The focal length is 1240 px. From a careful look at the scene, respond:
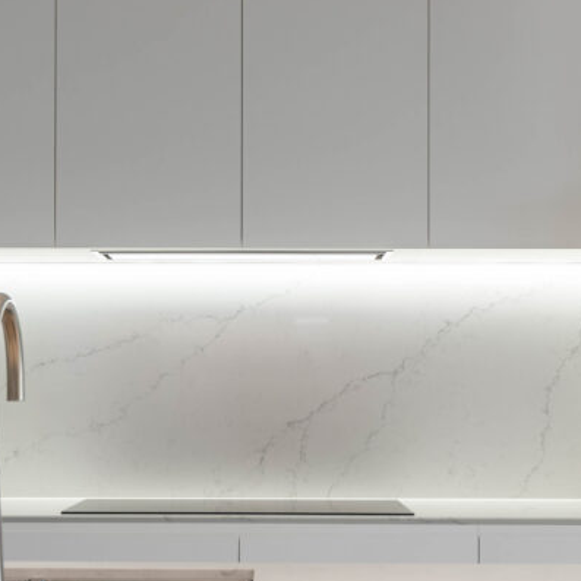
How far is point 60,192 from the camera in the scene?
10.7ft

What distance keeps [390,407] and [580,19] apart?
3.96ft

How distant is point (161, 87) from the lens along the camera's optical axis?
129 inches

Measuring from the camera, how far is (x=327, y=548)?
301 centimetres

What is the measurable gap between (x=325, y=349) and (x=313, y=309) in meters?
0.12

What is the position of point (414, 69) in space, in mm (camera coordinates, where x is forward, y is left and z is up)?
(3295, -324, 574)

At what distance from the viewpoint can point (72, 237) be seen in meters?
3.25

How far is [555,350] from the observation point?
12.1 ft

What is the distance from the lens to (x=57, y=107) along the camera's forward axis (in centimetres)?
327

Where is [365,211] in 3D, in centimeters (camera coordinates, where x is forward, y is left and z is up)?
(326, -19, 20)

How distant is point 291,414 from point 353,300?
388mm

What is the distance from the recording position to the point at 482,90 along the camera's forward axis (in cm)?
330

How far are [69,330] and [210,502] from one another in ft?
2.26

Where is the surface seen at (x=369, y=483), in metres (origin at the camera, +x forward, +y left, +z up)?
(3.65, -0.23, -0.57)

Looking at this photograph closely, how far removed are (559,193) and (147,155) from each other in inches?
42.6

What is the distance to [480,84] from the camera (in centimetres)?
330

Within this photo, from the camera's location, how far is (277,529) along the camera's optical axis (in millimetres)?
3026

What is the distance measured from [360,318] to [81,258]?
0.84m
